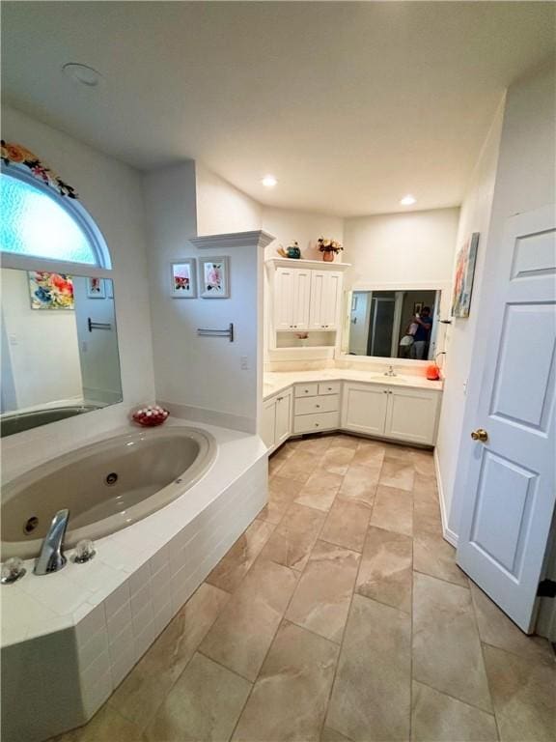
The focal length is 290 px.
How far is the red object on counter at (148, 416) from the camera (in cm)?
259.8
